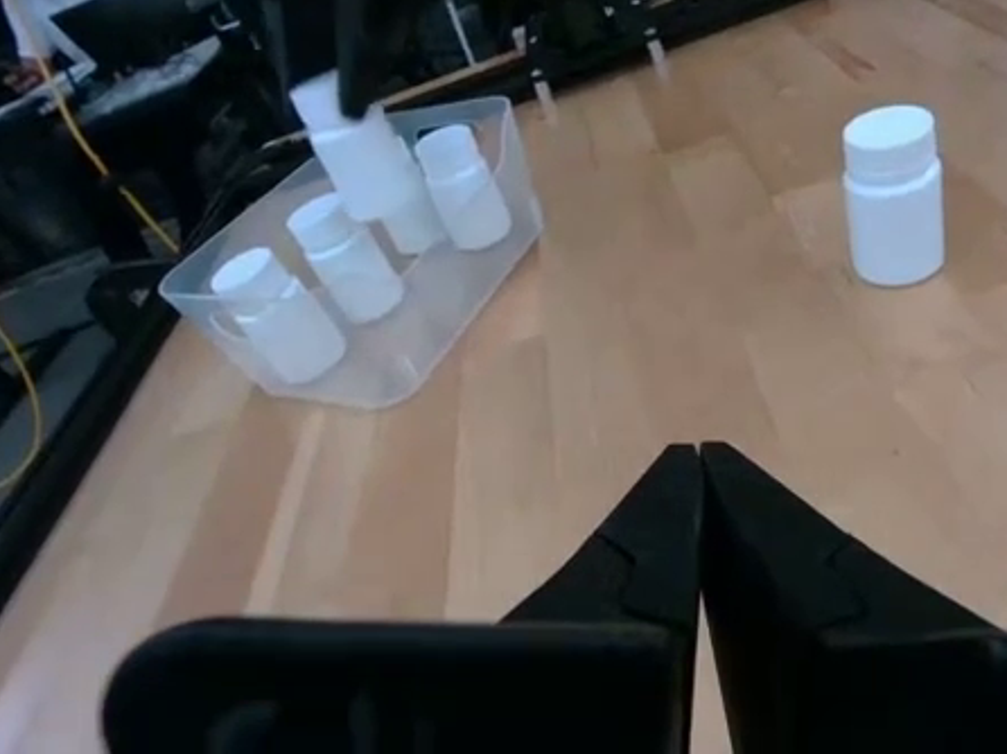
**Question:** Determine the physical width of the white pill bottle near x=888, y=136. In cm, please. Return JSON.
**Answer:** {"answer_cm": 3.8}

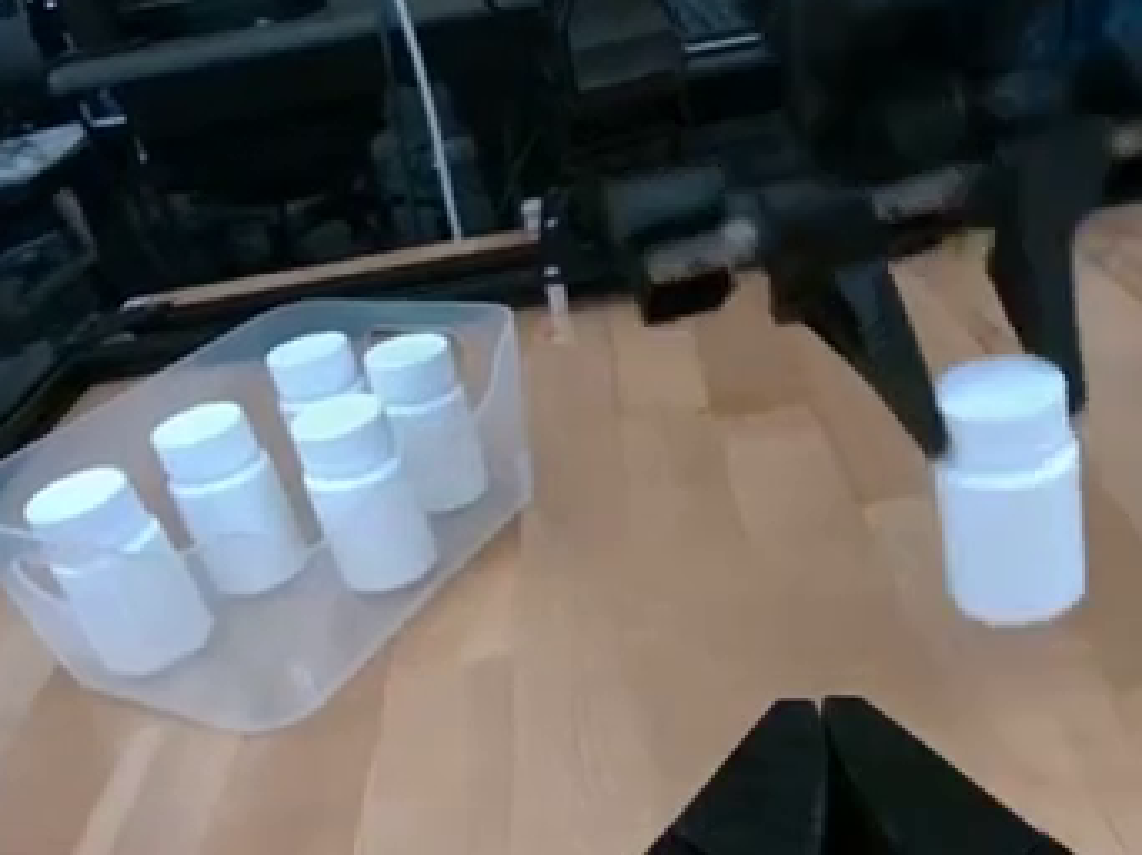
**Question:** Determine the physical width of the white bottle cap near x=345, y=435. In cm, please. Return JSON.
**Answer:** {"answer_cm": 3.2}

